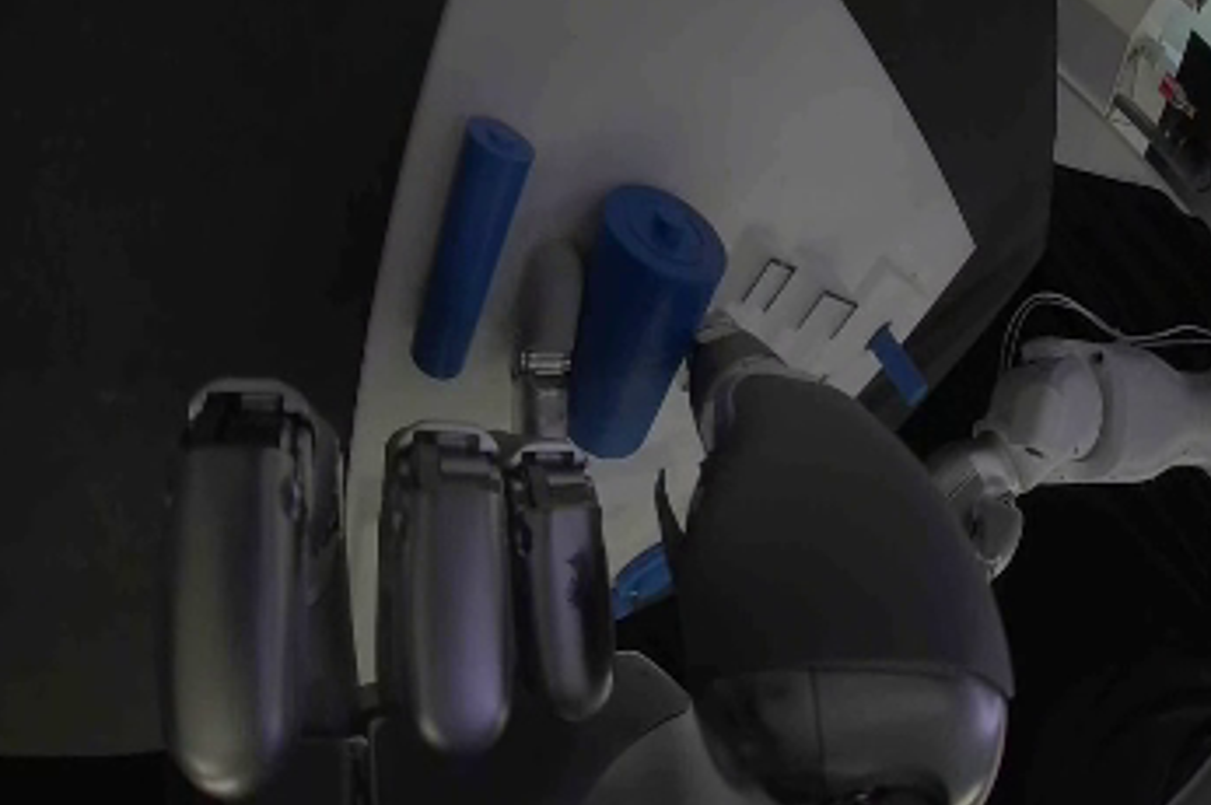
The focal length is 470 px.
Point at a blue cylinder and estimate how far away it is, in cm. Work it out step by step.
Pixel: (495, 166)
Edges: (423, 369), (504, 127)
Span in the image = sqrt((504 - 423)^2 + (369 - 127)^2) = 255 px
Physical span ≈ 5.0 cm
Depth = focal length * physical span / span in the image = 470 * 5.0 / 255 = 9.2 cm
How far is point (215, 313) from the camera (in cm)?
9.1
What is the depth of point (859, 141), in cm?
14.8
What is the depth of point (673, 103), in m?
0.105
